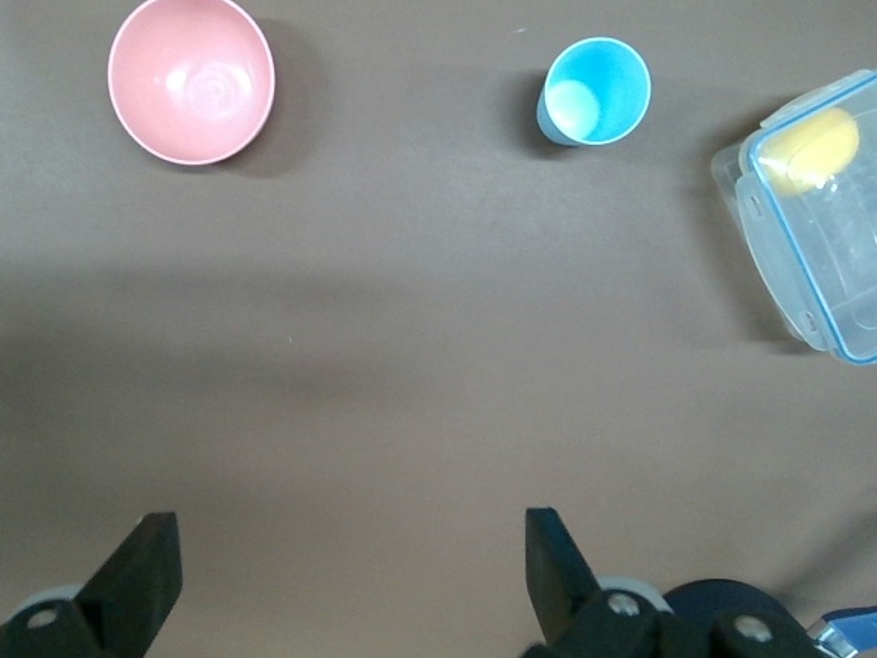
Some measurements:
finger-to-blue cup seen at (594, 98) gap: 44.3 cm
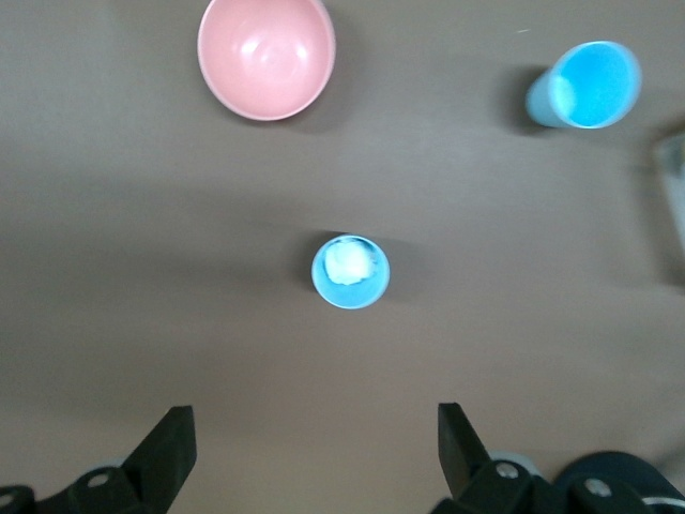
finger-to-blue cup seen at (589, 90) gap: 44.3 cm
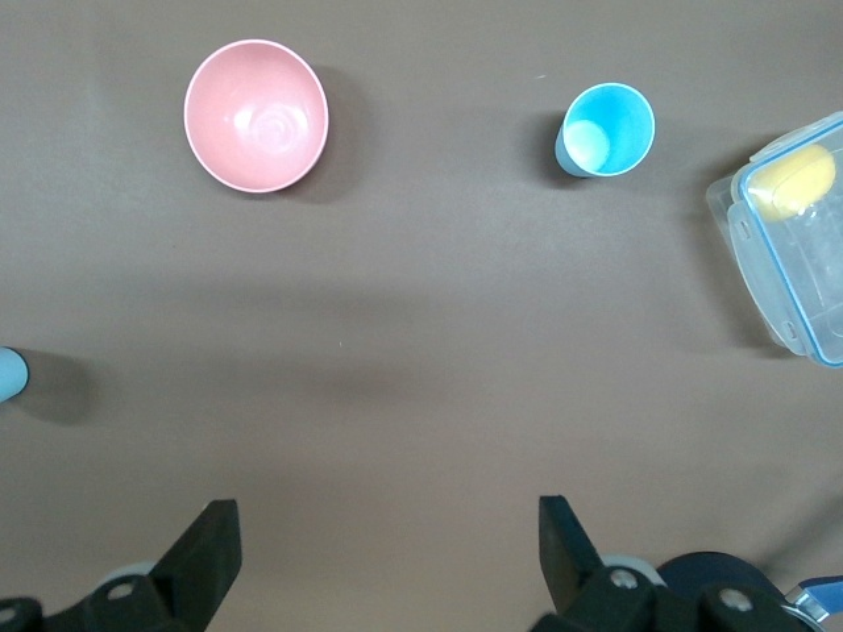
finger-to-blue cup seen at (607, 132) gap: 44.5 cm
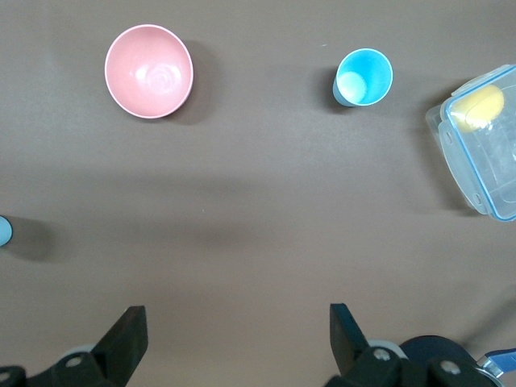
finger-to-blue cup seen at (363, 82) gap: 44.3 cm
